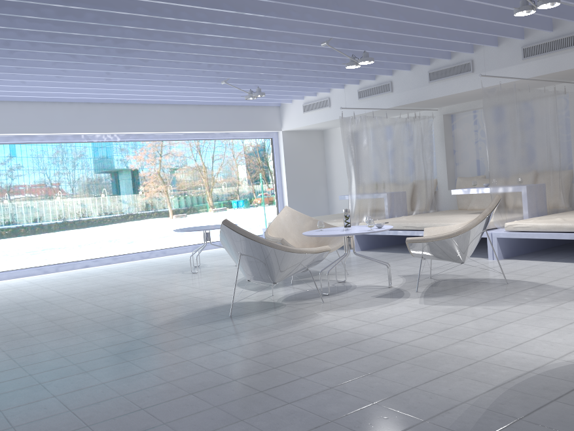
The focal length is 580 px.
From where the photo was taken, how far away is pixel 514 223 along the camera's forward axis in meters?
6.01

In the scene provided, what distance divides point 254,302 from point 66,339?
154cm

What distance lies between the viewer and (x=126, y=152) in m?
10.8

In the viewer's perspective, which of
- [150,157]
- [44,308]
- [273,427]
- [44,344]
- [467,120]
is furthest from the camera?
[150,157]

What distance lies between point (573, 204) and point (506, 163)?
1588mm

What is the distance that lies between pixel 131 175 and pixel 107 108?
2.25m

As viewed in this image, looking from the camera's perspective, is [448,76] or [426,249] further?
[448,76]

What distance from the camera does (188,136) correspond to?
9772 millimetres

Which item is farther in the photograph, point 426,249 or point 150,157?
point 150,157

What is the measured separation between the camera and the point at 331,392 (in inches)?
106

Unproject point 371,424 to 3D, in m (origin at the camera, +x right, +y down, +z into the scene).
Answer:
(0.34, 0.83, 2.31)

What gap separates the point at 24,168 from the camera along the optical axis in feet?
32.1

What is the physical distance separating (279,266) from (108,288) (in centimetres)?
282

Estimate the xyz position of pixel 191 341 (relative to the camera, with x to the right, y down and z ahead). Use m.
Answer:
(-0.63, 0.83, 3.86)

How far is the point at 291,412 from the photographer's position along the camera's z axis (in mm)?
2508

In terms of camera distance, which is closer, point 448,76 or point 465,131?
point 448,76

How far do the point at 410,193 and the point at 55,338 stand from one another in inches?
226

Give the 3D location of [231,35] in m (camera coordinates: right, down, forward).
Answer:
(-0.54, -1.75, 5.62)

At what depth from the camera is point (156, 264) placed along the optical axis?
838 cm

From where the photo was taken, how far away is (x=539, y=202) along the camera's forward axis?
6758 mm

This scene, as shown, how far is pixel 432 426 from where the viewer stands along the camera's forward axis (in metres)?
2.24

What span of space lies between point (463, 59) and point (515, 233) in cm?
265

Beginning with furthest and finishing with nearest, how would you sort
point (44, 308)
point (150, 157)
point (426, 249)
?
point (150, 157), point (44, 308), point (426, 249)
